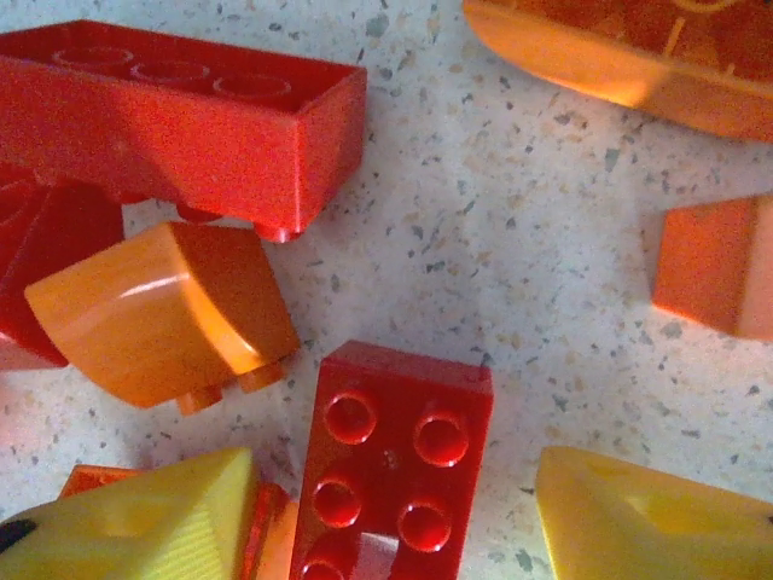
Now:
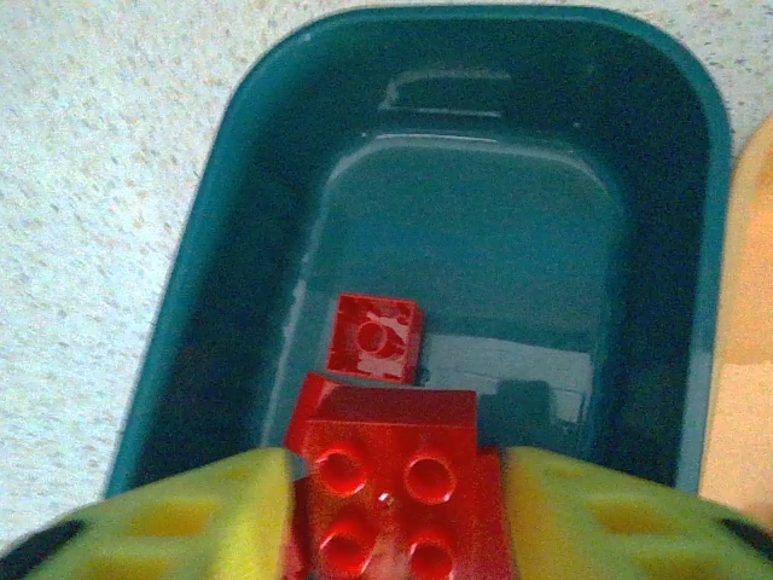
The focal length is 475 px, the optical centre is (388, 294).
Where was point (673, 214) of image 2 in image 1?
out of view
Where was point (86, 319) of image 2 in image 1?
out of view
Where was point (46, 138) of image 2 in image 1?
out of view
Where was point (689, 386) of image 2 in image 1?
out of view
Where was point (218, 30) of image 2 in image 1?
out of view
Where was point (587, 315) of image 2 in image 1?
out of view
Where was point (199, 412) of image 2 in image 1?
out of view
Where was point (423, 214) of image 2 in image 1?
out of view
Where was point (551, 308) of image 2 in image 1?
out of view
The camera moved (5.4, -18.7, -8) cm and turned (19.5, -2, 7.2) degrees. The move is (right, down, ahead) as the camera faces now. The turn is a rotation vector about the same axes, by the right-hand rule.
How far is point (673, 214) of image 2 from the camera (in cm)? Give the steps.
In image 1: out of view, so can't triangulate
Depth by eye ≈ 14.7 cm
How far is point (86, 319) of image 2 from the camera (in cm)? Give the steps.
In image 1: out of view, so can't triangulate
Depth by eye ≈ 24.8 cm
